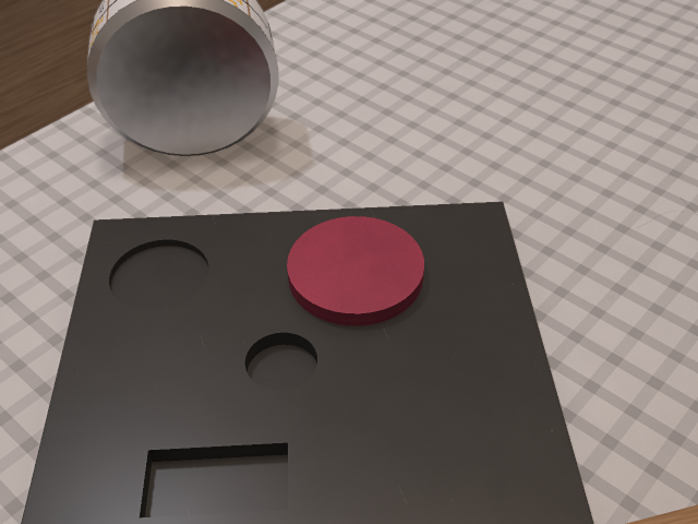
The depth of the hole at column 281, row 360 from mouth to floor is 0.7 centimeters.
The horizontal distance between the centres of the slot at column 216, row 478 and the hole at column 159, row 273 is 10.0 centimeters.
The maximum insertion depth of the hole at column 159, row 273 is 0.4 centimeters.
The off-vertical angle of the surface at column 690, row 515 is 90°.
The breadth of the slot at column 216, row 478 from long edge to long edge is 2.5 centimeters.
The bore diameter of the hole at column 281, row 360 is 2.7 centimeters.
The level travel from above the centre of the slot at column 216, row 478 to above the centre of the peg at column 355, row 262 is 10.3 centimeters.
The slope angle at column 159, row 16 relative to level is 90°.
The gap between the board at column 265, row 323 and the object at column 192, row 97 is 4.7 centimeters.
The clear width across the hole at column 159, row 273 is 4.0 centimeters.
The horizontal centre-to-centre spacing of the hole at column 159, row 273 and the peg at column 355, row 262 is 8.0 centimeters.
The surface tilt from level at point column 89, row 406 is 0°.
